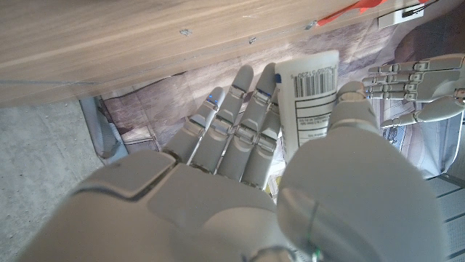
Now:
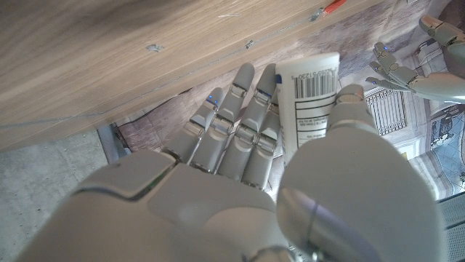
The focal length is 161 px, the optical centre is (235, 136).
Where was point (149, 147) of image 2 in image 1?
[135, 125]
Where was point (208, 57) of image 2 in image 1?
[216, 46]
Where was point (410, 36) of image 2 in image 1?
[377, 56]
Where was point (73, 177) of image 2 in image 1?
[55, 147]
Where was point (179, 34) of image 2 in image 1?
[209, 25]
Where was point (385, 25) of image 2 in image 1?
[359, 43]
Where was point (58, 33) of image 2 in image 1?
[133, 12]
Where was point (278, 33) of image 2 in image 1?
[277, 35]
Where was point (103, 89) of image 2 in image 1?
[121, 60]
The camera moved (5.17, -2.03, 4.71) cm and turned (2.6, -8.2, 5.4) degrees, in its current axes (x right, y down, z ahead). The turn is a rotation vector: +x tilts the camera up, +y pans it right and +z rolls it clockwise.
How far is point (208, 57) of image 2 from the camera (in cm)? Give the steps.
Same point in image 1: (216, 46)
Lens distortion: small, but non-square pixels can throw off triangulation
Estimated depth ≈ 35.3 cm
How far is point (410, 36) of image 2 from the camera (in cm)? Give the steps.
Same point in image 1: (377, 56)
Lens distortion: small, but non-square pixels can throw off triangulation
Estimated depth ≈ 63.3 cm
